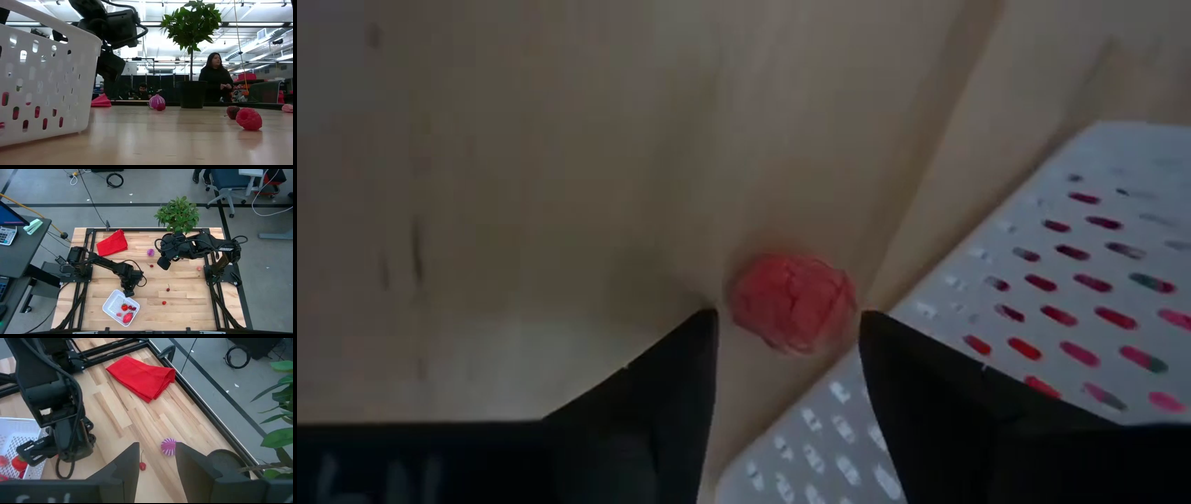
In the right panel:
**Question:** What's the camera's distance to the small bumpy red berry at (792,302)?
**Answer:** Around 4.0in.

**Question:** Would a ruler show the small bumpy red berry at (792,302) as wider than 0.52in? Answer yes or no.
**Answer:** Yes.

